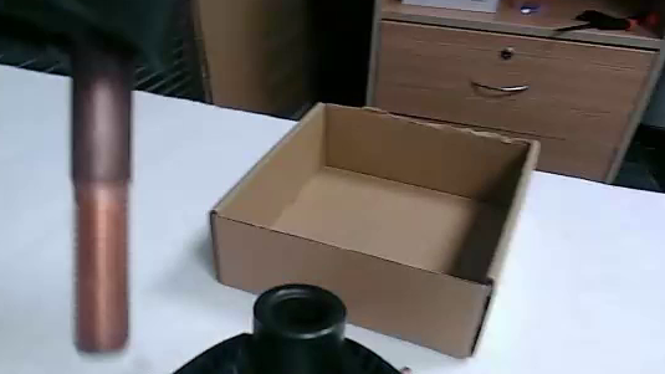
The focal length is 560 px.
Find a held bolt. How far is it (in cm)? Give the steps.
Location: (101, 246)
Edge pixels: (97, 352), (102, 51)
Apparent span = √((102 − 97)² + (352 − 51)²) = 301 px
True span ≈ 5.2 cm
Depth = focal length × true span ÷ apparent span = 560 × 5.2 ÷ 301 = 9.7 cm
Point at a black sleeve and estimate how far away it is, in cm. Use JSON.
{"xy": [296, 369], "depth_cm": 12.1}
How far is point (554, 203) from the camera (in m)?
0.399
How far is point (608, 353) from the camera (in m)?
0.293
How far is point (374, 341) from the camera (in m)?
0.298
